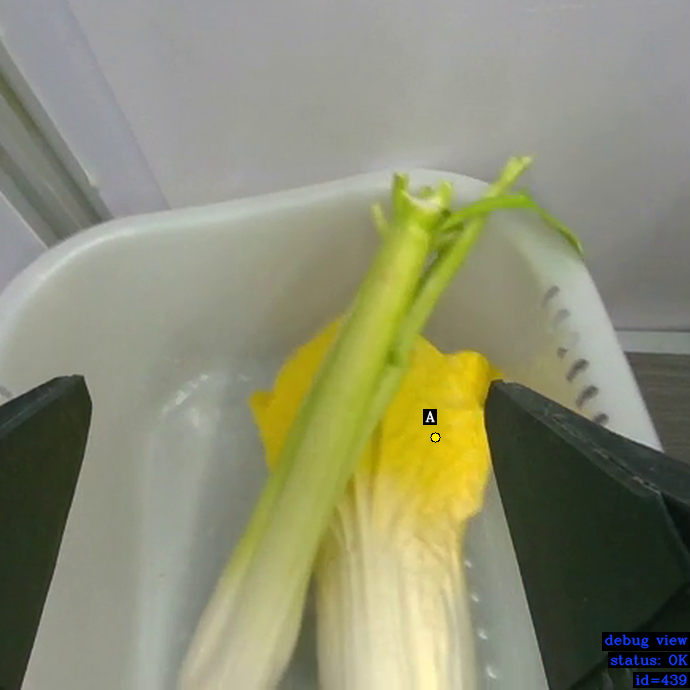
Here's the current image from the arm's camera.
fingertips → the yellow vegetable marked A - 19.2 centimetres
